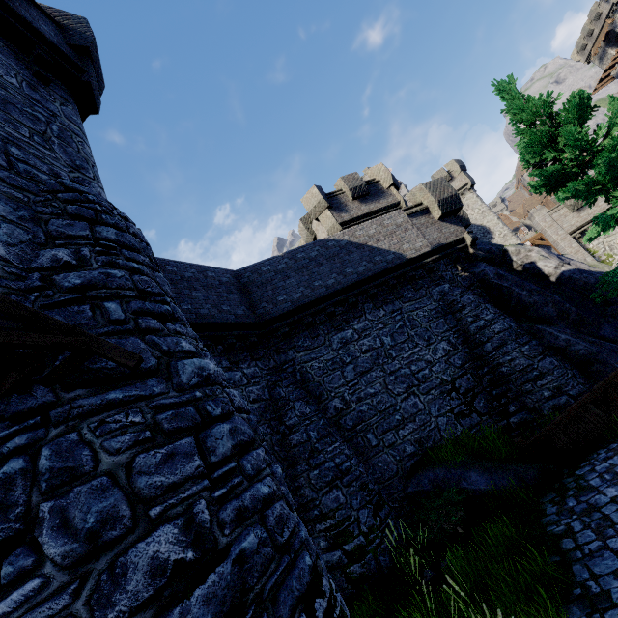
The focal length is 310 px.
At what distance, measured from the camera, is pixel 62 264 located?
4496mm

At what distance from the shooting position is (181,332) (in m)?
5.03

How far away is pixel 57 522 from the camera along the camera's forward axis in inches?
103

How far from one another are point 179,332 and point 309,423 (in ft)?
19.9

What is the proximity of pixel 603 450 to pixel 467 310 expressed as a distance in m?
6.03

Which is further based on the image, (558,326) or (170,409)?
(558,326)

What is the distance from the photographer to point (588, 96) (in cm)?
1048

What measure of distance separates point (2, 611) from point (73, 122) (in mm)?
9083

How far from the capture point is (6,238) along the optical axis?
13.7 feet

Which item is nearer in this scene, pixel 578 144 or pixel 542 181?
pixel 578 144

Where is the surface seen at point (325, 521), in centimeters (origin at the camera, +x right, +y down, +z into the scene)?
(44, 558, 810)

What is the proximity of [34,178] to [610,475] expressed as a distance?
40.7 ft

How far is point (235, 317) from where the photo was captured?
1070cm

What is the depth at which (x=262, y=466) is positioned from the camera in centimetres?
423

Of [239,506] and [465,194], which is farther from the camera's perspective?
[465,194]

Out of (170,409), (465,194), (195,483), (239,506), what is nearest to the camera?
(195,483)

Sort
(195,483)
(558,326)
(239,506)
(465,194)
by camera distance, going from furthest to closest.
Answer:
(465,194), (558,326), (239,506), (195,483)

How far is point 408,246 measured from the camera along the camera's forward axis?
537 inches

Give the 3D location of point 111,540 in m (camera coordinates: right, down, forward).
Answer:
(-1.66, 1.94, 2.59)

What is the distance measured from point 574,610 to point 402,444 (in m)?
6.43

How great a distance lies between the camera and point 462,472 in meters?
9.03

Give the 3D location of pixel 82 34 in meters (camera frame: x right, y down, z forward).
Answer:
(-6.46, -7.84, 8.82)

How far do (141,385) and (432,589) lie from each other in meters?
6.72
